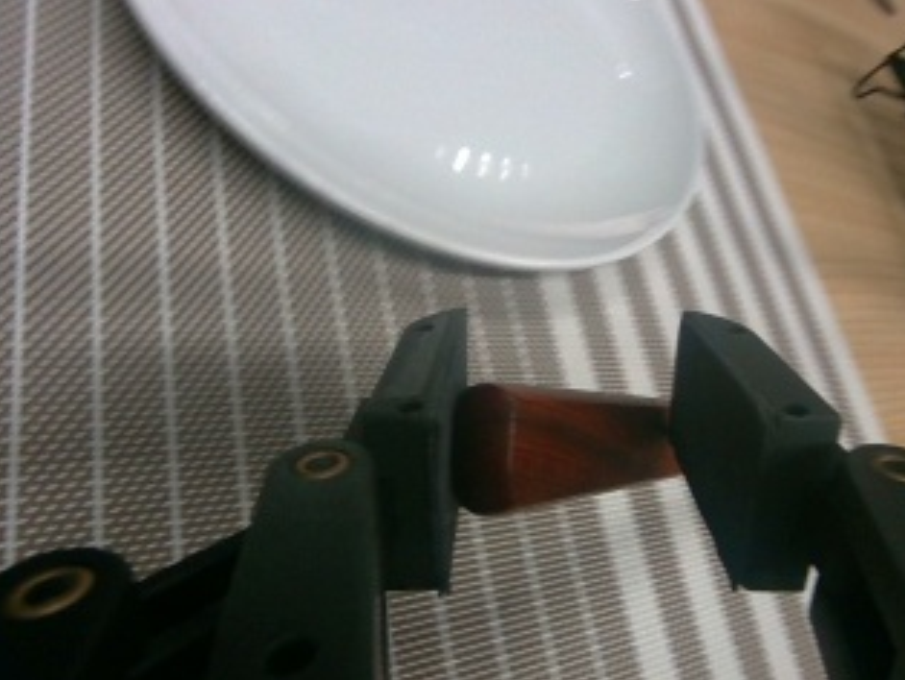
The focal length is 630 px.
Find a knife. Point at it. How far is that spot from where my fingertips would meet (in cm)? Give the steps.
Where the fingertips would meet: at (569, 384), depth ≈ 11.4 cm
Knife: at (560, 448), depth ≈ 9.5 cm
Forward = object depth - fingertip depth = 9.5 - 11.4 = -1.9 cm
Right of the fingertips ≈ -0.3 cm
Down from the fingertips ≈ 0.8 cm
Total distance = sqrt(forward^2 + right^2 + down^2) = sqrt((-1.9)^2 + (-0.3)^2 + 0.8^2) = 2.1 cm
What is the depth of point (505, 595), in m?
0.15
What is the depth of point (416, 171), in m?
0.18
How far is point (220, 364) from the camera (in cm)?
13.6
